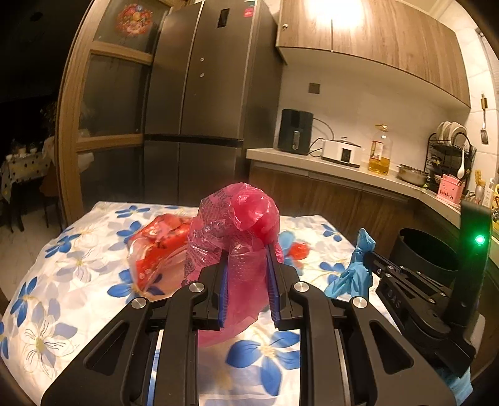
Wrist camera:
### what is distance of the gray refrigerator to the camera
Depth: 0.841 metres.

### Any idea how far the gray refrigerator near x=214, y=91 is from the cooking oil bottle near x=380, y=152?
It's about 1.080 metres.

